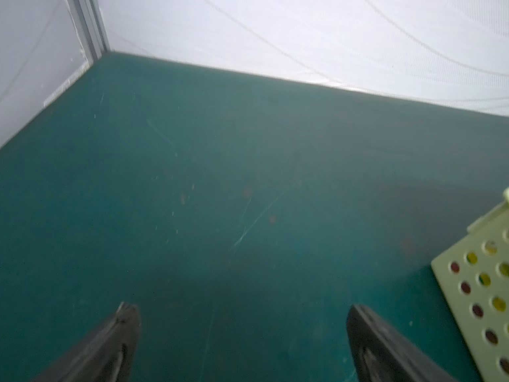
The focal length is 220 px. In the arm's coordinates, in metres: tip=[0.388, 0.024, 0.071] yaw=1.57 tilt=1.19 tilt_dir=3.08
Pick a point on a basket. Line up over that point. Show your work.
Basket: at (498, 273)
Going straight down, the gripper lands at: (231, 344)
Error right in the image ≈ 0.163 m
Error up in the image ≈ 0.029 m
Image right, in the arm's axes = (cos(yaw), sin(yaw)) = (cos(1.57), sin(1.57)) = (0.001, 1.000)
Image up, in the arm's axes = (-sin(yaw), cos(yaw)) = (-1.000, 0.001)
Move = error right × image right + error up × image up = 0.163 × (0.001, 1.000) + 0.029 × (-1.000, 0.001) = (-0.029, 0.163) m
New position = tip + move = (0.388, 0.024) + (-0.029, 0.163) = (0.359, 0.187) m
Distance to move = √((-0.029)² + 0.163²) = 0.166 m
Lined up already (within 0.02 m)? 0.166 ≥ 0.02, so no
